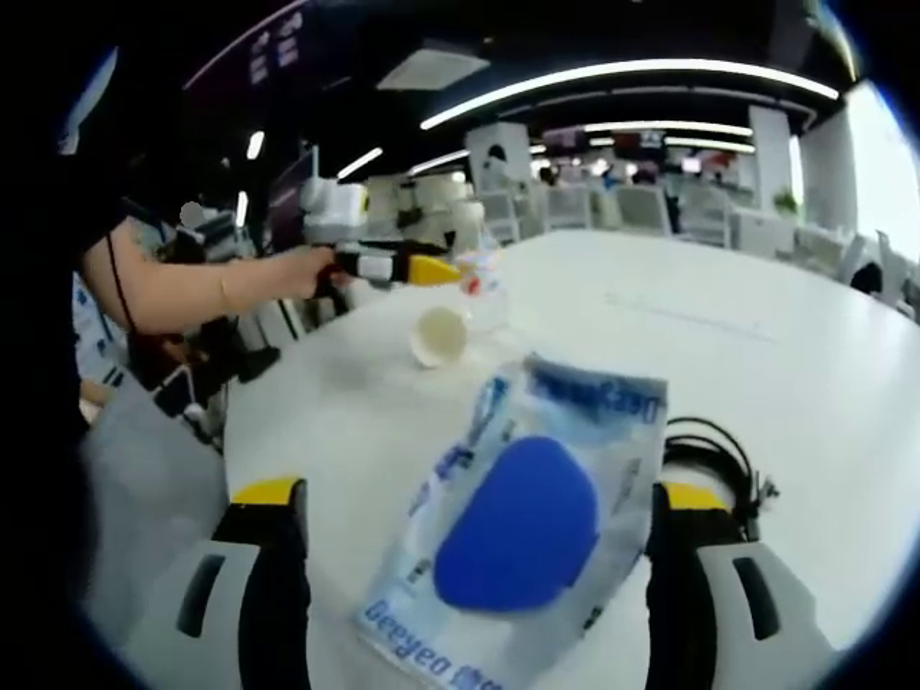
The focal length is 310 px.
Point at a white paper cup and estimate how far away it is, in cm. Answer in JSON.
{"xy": [439, 334], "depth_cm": 35.2}
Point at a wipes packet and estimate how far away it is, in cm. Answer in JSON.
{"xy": [525, 532], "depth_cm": 13.5}
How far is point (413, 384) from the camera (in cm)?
34.8
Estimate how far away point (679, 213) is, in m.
1.677
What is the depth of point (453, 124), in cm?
436.8
